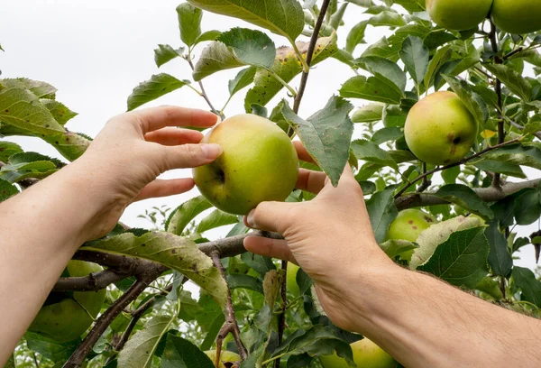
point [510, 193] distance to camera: 867 millimeters
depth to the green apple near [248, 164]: 636 millimeters
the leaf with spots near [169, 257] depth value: 638 millimeters
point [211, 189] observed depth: 661 millimeters
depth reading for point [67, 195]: 584 millimeters
